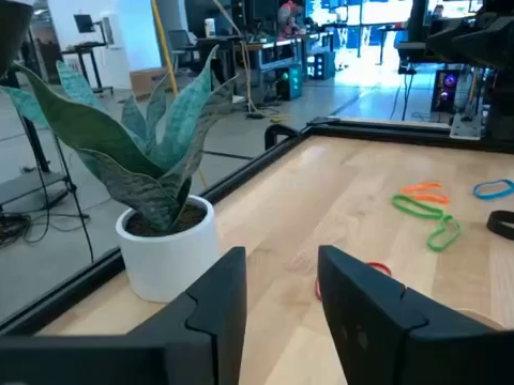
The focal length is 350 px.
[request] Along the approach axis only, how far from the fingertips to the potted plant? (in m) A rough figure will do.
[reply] 0.18 meters
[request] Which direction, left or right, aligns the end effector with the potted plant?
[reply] left
